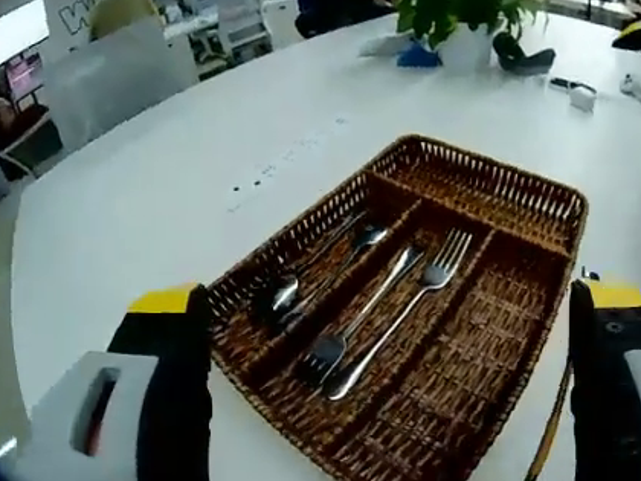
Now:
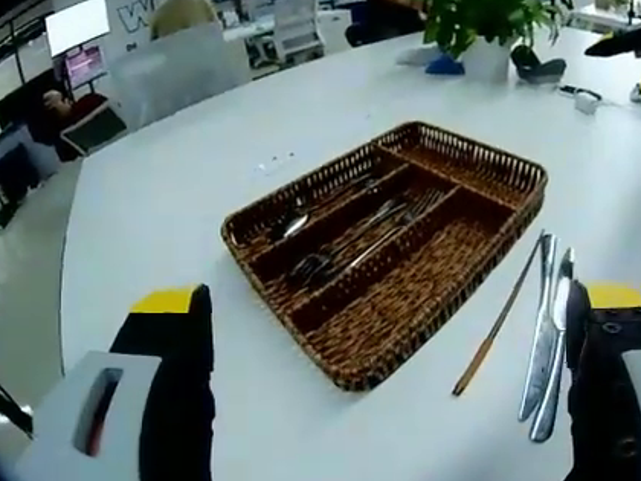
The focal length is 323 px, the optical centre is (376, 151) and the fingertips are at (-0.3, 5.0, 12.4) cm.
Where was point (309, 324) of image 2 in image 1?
[336, 441]
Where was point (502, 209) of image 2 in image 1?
[548, 255]
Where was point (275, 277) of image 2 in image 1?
[276, 375]
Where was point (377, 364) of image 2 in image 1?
[437, 476]
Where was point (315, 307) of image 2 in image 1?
[339, 419]
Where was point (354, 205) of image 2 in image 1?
[362, 268]
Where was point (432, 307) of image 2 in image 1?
[491, 396]
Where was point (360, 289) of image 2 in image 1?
[393, 383]
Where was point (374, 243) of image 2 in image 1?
[397, 317]
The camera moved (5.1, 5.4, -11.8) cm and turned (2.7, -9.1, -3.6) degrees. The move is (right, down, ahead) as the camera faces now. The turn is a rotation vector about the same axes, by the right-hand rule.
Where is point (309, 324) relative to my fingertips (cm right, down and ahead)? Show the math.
Match in image 1: (336, 441)
Lens distortion: too large to triangulate
Depth: about 27.1 cm
Right of the camera: about -6.5 cm
Down from the camera: about 16.5 cm
From the fingertips = (right, down, depth) - fingertips = (-6.5, 16.5, 27.1) - (-0.3, 5.0, 12.4) = (-6.2, 11.5, 14.7) cm
If I closed now, would that point be between the fingertips? no
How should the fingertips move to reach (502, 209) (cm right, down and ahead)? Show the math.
Match in image 1: (548, 255)
Lens distortion: too large to triangulate
Depth: about 34.5 cm
Right of the camera: about 14.4 cm
Down from the camera: about 6.7 cm
From the fingertips = (right, down, depth) - fingertips = (14.4, 6.7, 34.5) - (-0.3, 5.0, 12.4) = (14.7, 1.7, 22.1) cm
If I closed now, would that point be between the fingertips? no
